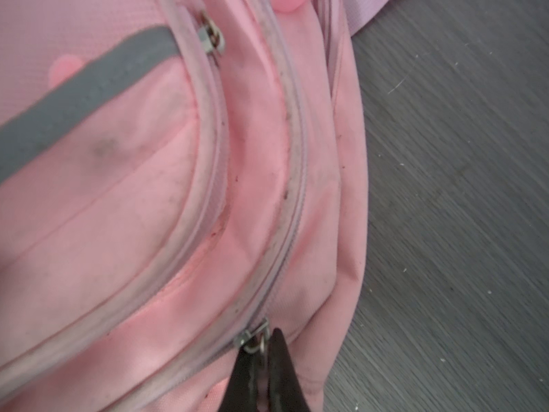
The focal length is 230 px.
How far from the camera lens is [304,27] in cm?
11.6

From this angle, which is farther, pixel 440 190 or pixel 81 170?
pixel 440 190

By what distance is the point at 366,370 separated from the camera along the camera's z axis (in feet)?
0.460

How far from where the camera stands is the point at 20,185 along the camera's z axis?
0.197 ft

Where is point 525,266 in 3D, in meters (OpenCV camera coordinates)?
(0.144, 0.033, 0.140)

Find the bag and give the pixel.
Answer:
(91, 214)

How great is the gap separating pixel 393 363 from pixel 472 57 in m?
0.178

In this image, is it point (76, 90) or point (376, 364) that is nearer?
point (76, 90)

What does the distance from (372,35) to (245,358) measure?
17.6 centimetres

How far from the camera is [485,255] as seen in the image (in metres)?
0.140

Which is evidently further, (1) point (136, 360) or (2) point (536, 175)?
(2) point (536, 175)

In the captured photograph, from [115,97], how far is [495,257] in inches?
7.74

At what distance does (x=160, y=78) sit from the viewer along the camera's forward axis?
0.219 feet

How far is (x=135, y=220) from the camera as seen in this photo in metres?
0.065

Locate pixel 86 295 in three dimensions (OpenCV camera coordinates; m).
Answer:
(-0.054, 0.024, 0.063)

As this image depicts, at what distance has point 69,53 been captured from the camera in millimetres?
63

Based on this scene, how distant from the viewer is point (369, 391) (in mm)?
140
